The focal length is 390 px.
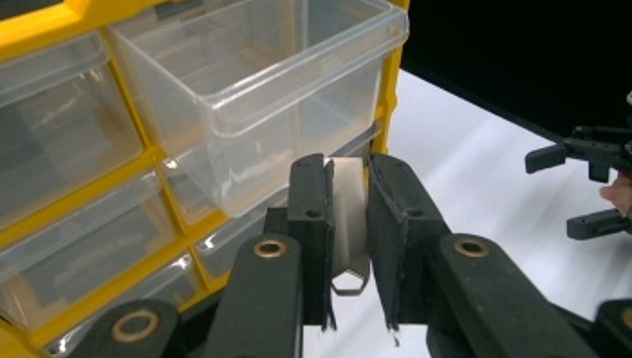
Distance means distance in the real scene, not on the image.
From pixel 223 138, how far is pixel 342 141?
3.88 inches

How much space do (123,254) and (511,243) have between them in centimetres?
39.7

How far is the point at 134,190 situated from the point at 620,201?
0.413 meters

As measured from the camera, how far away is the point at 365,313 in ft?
1.287

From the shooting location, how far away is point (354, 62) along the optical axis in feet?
0.599

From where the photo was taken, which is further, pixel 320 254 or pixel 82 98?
pixel 82 98

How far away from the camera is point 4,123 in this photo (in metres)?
0.176

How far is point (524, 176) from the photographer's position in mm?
516

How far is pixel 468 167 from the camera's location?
1.731 ft

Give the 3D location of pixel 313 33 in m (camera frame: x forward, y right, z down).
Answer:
(0.253, -0.002, -0.095)

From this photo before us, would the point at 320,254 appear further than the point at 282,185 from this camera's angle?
No

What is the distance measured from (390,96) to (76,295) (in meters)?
0.333

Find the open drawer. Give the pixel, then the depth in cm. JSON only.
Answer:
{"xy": [268, 84], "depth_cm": 15.5}

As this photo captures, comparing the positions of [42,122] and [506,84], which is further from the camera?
[506,84]

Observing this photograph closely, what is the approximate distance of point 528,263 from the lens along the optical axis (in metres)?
0.432

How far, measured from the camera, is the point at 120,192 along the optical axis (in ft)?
0.775

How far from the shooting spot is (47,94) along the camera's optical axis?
182 mm

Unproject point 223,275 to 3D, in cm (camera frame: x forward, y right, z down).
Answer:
(39.0, -9.3, 9.6)
